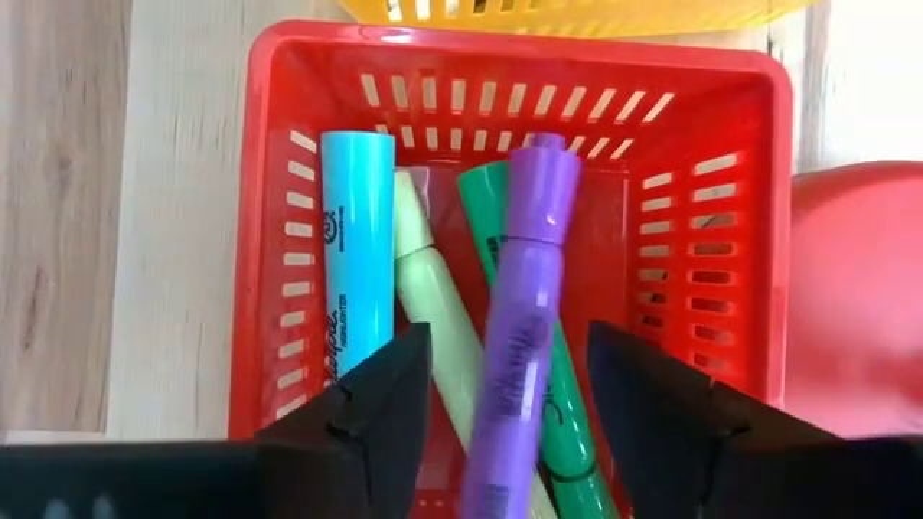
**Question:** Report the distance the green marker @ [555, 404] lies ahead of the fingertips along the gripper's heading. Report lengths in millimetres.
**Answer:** 14 millimetres

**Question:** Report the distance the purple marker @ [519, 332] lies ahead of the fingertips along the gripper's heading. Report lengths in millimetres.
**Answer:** 9 millimetres

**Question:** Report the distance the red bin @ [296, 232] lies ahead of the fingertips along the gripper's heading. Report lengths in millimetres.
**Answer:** 8 millimetres

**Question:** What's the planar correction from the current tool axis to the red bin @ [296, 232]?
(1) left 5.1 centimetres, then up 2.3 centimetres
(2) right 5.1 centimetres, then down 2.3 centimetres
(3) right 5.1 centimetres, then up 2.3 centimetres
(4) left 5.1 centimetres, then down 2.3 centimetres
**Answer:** 1

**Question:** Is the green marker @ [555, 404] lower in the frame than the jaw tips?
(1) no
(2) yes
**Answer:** 2

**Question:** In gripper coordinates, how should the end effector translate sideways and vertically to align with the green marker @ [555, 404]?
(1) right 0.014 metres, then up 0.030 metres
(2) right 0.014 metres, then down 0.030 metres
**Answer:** 2

